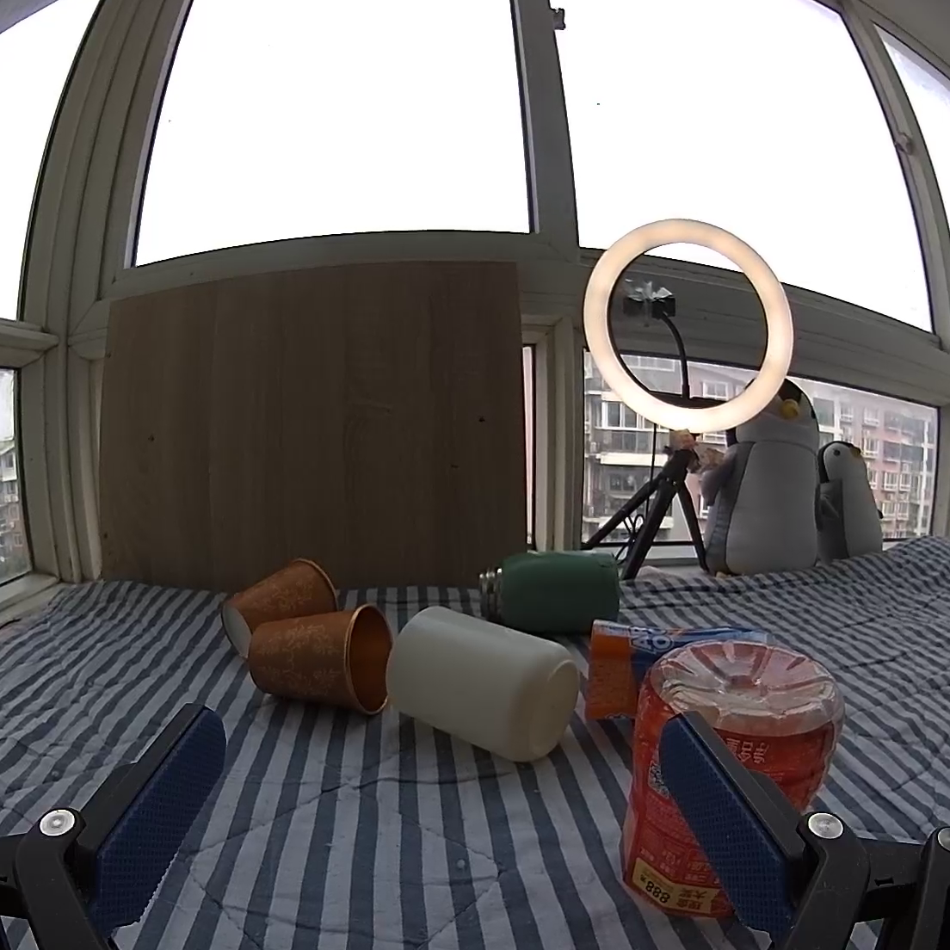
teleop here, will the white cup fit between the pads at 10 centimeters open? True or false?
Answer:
true
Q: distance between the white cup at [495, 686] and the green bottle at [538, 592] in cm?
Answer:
20.0 centimeters
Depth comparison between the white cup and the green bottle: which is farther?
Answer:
the green bottle
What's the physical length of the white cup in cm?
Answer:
11.3 centimeters
